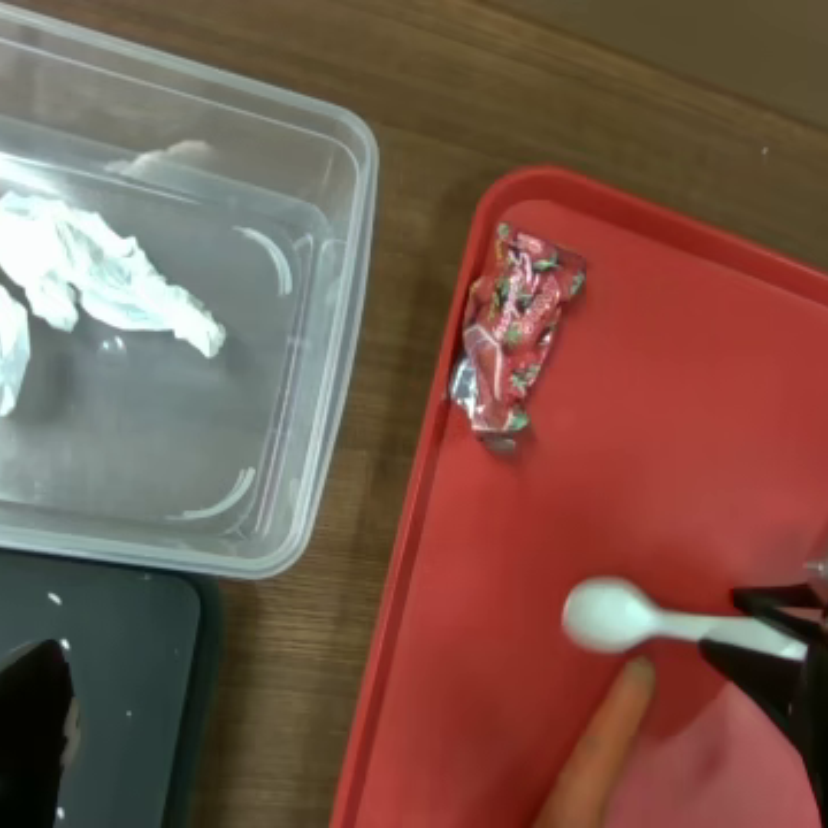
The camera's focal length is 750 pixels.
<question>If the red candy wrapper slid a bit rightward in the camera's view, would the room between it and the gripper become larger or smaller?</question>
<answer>Larger</answer>
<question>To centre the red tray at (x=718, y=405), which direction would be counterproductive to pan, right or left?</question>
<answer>Left</answer>
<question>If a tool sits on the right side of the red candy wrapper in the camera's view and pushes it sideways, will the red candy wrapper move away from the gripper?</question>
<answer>No</answer>
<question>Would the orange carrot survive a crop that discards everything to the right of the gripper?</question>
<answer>No</answer>
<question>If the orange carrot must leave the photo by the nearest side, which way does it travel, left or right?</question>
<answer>Right</answer>
